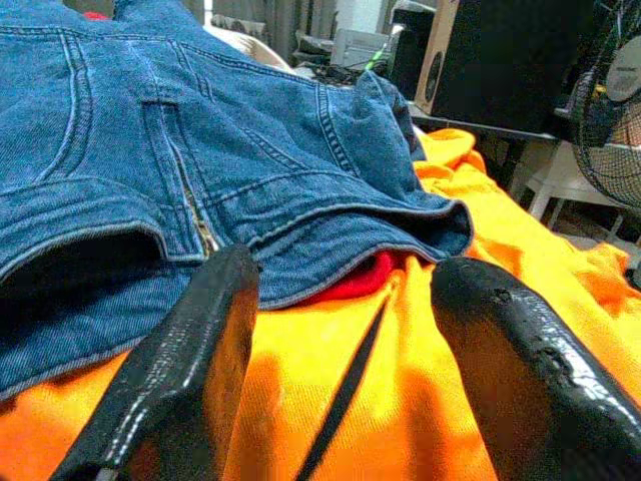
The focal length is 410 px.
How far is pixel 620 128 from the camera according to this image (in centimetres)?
70.8

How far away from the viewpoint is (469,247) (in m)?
0.258

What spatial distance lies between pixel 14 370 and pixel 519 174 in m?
1.168

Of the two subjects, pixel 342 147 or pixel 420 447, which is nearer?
pixel 420 447

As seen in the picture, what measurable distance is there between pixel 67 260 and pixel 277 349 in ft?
0.257

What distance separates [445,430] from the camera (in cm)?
13.9

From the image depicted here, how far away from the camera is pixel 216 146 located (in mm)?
226

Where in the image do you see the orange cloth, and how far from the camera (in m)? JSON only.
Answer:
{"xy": [401, 381], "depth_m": 0.150}

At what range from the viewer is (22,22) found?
0.831 feet

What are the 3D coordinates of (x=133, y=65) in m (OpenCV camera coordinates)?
(-0.105, -0.095, 0.225)

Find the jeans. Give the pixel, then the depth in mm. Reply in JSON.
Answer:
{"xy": [151, 150], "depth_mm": 197}

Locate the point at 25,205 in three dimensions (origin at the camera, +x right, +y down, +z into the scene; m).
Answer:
(-0.092, -0.009, 0.124)

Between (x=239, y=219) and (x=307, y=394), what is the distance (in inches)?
3.86

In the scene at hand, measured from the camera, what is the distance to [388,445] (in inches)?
5.31

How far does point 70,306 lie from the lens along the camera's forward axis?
13.4 cm

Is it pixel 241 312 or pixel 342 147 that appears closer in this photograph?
pixel 241 312

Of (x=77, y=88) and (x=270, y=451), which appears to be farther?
(x=77, y=88)

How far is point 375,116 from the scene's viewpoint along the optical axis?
29.1cm

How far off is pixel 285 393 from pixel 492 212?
10.85 inches
